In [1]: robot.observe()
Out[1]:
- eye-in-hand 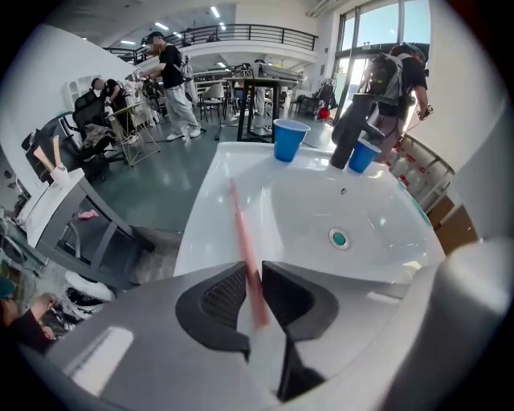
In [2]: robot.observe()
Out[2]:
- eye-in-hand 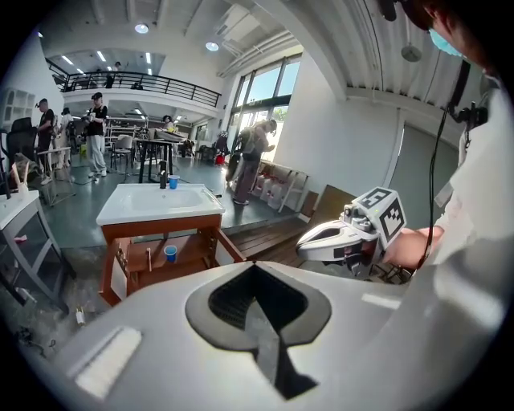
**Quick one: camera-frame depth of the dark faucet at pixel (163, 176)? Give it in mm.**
I'd say 638 mm.

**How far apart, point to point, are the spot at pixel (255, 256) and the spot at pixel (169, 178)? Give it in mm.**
~1042 mm

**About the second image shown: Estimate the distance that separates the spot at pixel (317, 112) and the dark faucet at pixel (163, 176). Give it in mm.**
Roughly 2930 mm.

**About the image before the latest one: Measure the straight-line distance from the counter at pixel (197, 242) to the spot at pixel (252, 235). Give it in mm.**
Just about 64 mm.

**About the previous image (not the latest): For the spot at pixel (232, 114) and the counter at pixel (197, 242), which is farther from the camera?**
I think the spot at pixel (232, 114).

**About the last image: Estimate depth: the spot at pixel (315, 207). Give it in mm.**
2218 mm, roughly.

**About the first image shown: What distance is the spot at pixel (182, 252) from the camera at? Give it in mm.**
That's 117 mm.

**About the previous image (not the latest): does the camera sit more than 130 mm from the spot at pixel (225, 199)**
yes

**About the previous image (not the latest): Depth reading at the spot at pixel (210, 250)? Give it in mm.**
Depth: 121 mm.

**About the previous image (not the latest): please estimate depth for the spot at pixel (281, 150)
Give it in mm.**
The camera is 243 mm from the spot at pixel (281, 150).

